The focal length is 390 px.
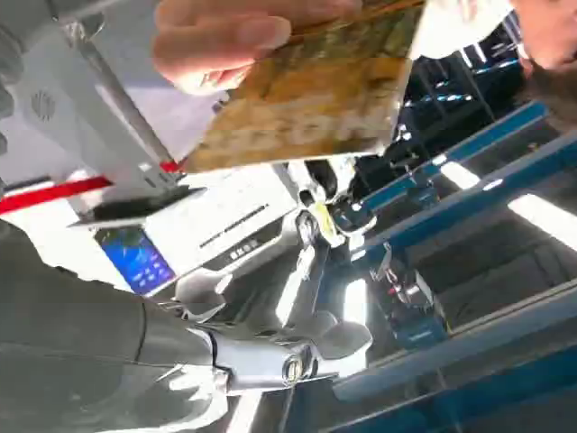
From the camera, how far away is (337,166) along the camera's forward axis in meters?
2.046

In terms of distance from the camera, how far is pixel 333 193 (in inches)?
80.65

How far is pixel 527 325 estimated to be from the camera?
7.131 feet

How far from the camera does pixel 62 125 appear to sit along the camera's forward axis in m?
1.284

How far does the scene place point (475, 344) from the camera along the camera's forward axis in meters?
2.234
